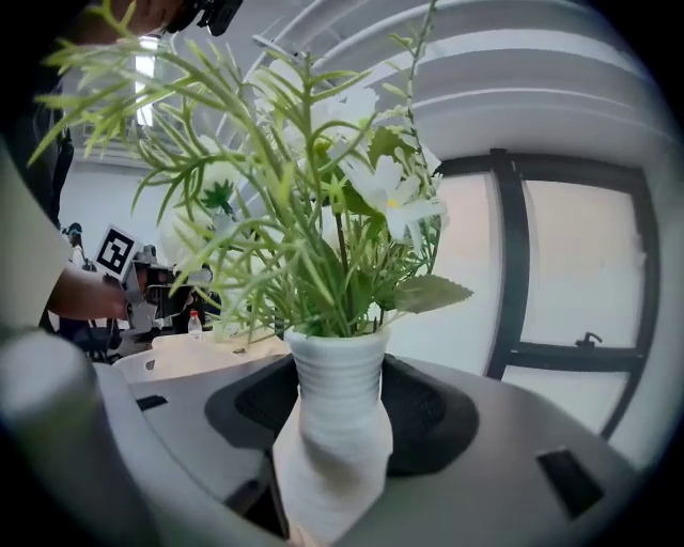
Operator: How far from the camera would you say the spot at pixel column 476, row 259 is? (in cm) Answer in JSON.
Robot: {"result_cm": 59.7}
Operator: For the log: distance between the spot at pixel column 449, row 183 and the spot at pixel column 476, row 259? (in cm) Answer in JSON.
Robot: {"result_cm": 40.4}
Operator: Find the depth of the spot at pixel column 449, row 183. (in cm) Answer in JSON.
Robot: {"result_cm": 66.1}
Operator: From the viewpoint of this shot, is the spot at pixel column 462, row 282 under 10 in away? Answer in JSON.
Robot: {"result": false}
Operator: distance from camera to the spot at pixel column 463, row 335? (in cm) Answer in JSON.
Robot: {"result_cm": 61.5}
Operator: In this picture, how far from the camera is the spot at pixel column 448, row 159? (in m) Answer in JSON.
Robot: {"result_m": 0.608}
